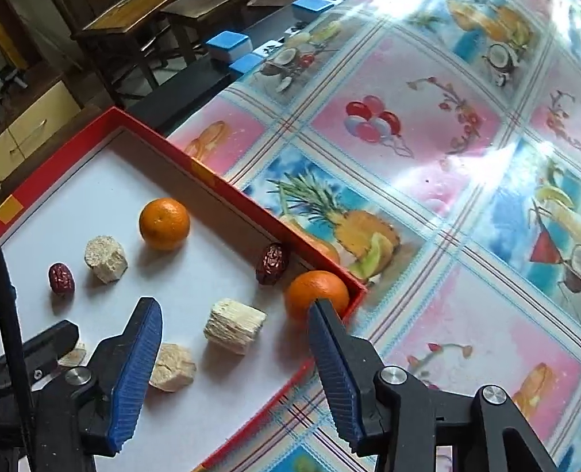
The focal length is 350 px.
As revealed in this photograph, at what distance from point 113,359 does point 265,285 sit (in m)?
0.139

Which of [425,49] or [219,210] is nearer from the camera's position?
[219,210]

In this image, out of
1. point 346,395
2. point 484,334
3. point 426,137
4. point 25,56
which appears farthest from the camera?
point 25,56

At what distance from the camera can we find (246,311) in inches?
7.29

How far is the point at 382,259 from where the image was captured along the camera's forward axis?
223 millimetres

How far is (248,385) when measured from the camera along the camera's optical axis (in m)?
0.188

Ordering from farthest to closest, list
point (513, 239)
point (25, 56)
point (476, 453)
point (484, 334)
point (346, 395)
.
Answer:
point (25, 56) → point (513, 239) → point (484, 334) → point (346, 395) → point (476, 453)

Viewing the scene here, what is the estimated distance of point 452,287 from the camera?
8.18 inches

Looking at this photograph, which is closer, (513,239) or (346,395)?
(346,395)

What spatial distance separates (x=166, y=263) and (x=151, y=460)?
0.425ft

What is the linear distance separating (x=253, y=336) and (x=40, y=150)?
3.014 feet

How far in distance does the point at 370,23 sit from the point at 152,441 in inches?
14.58

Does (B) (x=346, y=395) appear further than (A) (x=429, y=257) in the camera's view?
No

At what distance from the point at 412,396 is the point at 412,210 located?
181 millimetres

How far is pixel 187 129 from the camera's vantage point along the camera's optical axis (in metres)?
0.281

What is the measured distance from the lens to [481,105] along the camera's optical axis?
262mm

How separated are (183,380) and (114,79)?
5.862 ft

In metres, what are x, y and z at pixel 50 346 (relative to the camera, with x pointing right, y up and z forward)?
(-0.108, -0.054, 0.131)

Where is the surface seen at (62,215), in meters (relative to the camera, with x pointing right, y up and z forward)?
(-0.189, 0.015, 0.251)

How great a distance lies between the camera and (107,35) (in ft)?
3.509

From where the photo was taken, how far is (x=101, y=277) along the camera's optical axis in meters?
0.212

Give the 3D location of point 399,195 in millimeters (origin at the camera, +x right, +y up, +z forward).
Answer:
(78, 28, 245)

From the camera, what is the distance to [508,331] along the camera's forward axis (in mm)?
187
